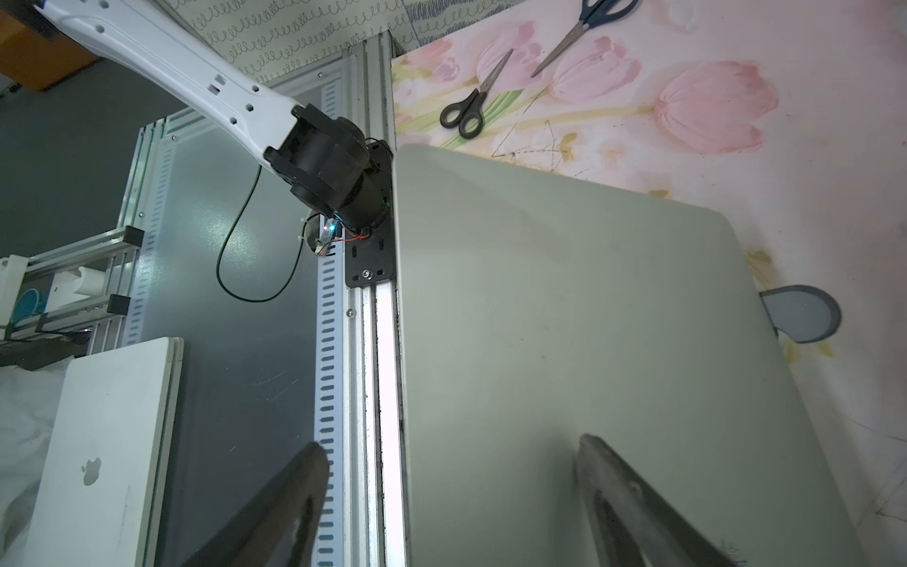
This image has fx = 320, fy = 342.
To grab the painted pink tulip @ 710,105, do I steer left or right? Right
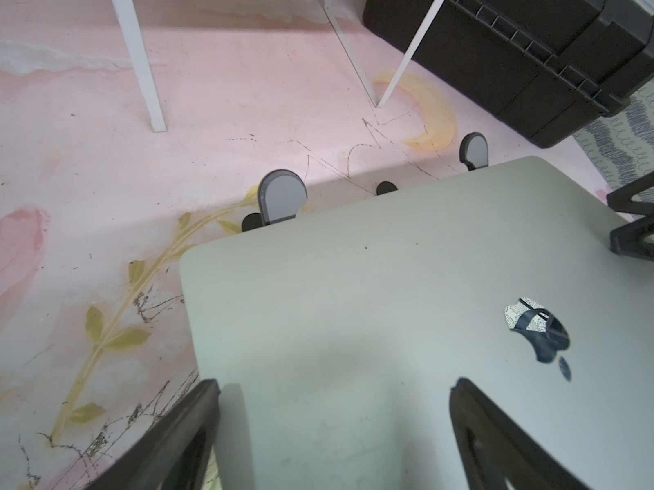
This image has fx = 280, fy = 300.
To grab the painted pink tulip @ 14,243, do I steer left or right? Left
